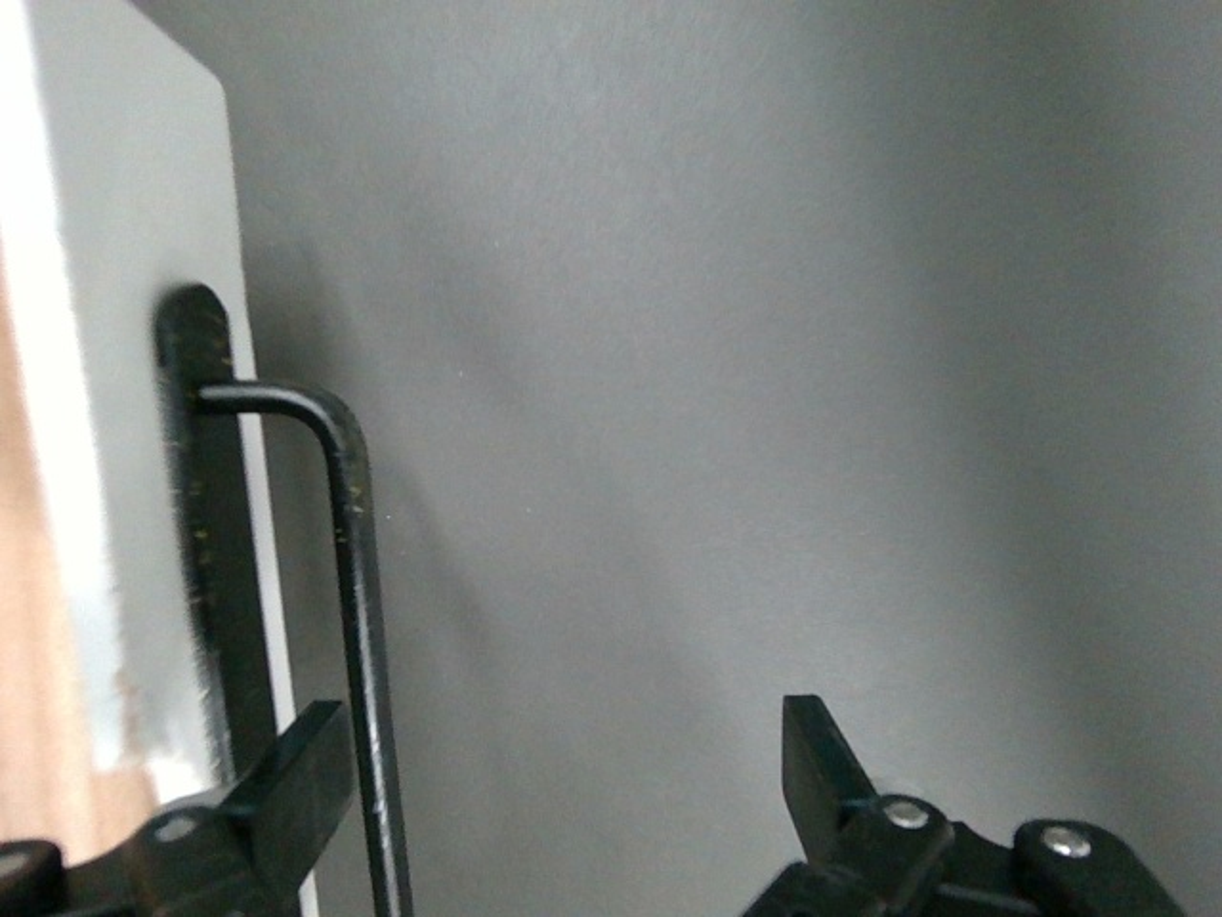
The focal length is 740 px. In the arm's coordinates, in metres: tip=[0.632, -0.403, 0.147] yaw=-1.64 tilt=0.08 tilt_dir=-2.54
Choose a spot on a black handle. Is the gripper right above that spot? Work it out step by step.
Black handle: at (356, 629)
Spot straight below the gripper: (574, 557)
Offset right in the picture ≈ -0.051 m
Offset up in the picture ≈ 0.023 m (as if seen from straight overhead; perspective puts the point's pixel below the landing spot)
Picture right, in the arm's axes = (cos(yaw), sin(yaw)) = (cos(-1.64), sin(-1.64)) = (-0.069, -0.998)
Picture up, in the arm's axes = (-sin(yaw), cos(yaw)) = (0.998, -0.069)
Move = offset right × picture right + offset up × picture up = -0.051 × (-0.069, -0.998) + 0.023 × (0.998, -0.069) = (0.026, 0.049) m
Goal = tip + move = (0.632, -0.403) + (0.026, 0.049) = (0.658, -0.354) m
Length of the move = √(0.026² + 0.049²) = 0.055 m
Lined up (within 0.02 m)? 0.055 ≥ 0.02, so no
